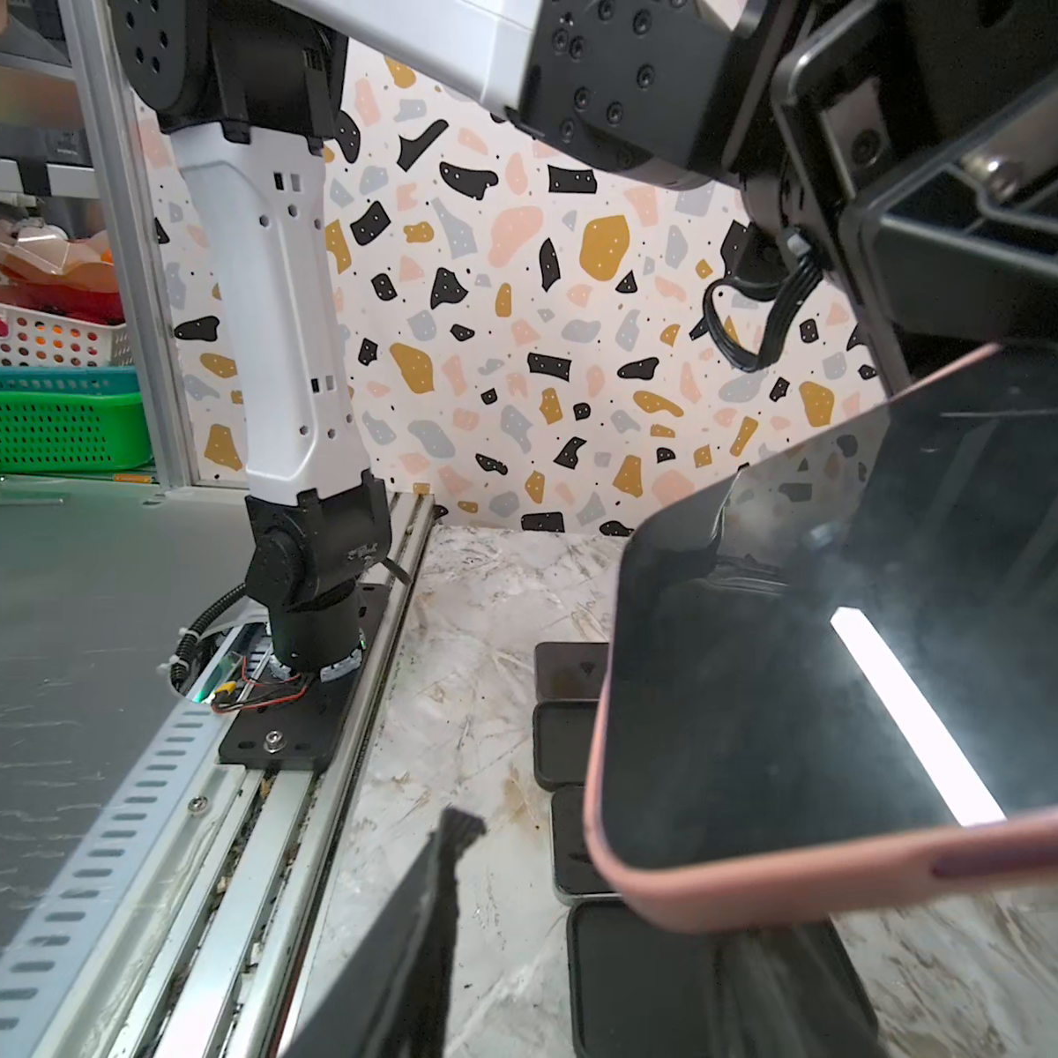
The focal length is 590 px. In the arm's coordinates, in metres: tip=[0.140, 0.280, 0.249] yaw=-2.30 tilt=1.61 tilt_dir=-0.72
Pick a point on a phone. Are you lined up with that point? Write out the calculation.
Phone: at (1044, 629)
Going straight down, the gripper lands at: (574, 862)
Error right in the picture ≈ 0.044 m
Error up in the picture ≈ -0.010 m, ignoring height (the point only appears above the landing spot because of the viewpoint)
Picture right, in the arm's axes = (cos(yaw), sin(yaw)) = (cos(-2.30), sin(-2.30)) = (-0.666, -0.746)
Picture up, in the arm's axes = (-sin(yaw), cos(yaw)) = (0.746, -0.666)
Move = error right × picture right + error up × picture up = 0.044 × (-0.666, -0.746) + (-0.010) × (0.746, -0.666) = (-0.037, -0.026) m
New position = tip + move = (0.140, 0.280) + (-0.037, -0.026) = (0.103, 0.254) m
Distance to move = √((-0.037)² + (-0.026)²) = 0.045 m
Lined up (within 0.02 m)? 0.045 ≥ 0.02, so no
